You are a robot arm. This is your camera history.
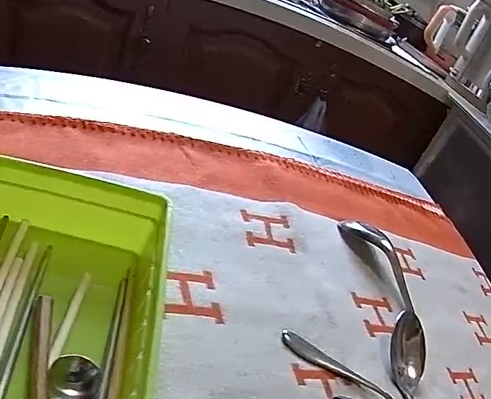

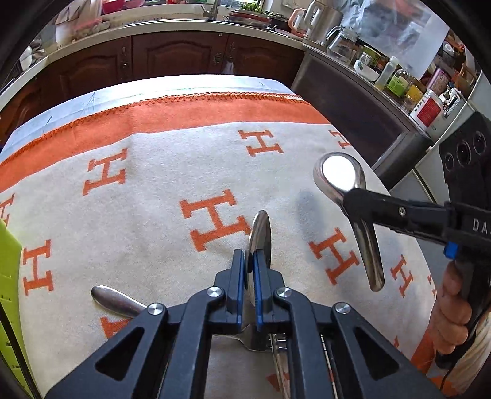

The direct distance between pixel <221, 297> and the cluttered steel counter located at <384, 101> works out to 68.7 cm.
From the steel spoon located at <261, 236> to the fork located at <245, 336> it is 7.1 cm.
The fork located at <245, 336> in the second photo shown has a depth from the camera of 10.3 cm.
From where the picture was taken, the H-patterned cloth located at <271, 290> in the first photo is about 32.2 cm away.
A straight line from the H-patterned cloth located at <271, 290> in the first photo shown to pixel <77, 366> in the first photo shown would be 16.1 cm long.
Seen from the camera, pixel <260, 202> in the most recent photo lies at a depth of 16.5 cm.
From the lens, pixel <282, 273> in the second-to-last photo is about 34.4 cm away.
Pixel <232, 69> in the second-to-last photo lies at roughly 94.9 cm from the camera.
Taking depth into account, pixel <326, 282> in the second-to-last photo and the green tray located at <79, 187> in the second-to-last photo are 20.5 cm apart.
